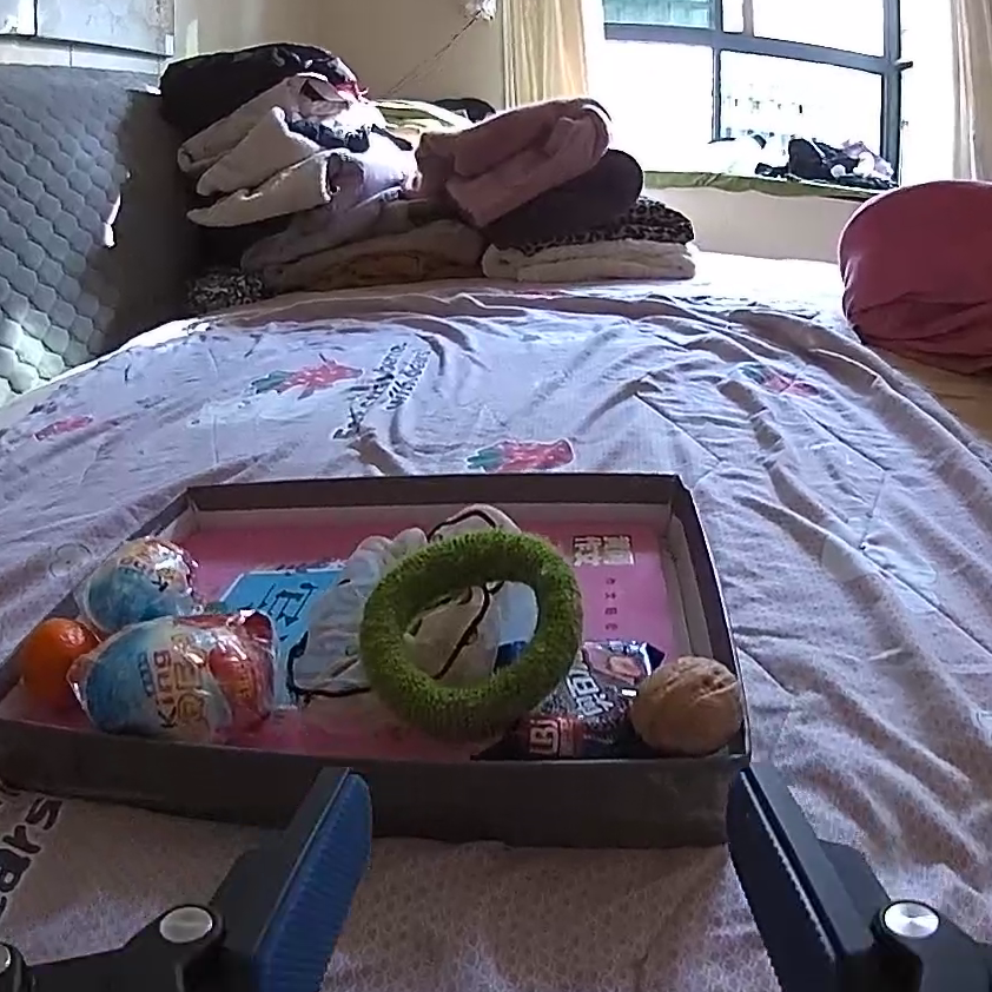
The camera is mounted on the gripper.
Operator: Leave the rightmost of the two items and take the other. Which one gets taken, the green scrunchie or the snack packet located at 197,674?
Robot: the snack packet
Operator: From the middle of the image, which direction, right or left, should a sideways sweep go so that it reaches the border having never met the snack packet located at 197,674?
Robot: right
